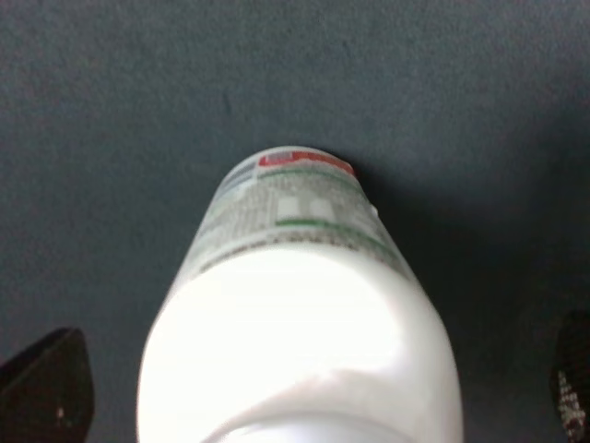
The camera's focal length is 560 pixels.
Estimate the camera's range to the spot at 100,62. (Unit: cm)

17.0 cm

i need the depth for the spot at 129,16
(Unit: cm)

16.6 cm

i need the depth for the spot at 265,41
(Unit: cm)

17.1 cm

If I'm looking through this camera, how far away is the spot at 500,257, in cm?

19.5 cm

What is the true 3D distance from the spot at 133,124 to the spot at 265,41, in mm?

48 mm

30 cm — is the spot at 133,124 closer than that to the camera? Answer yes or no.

yes

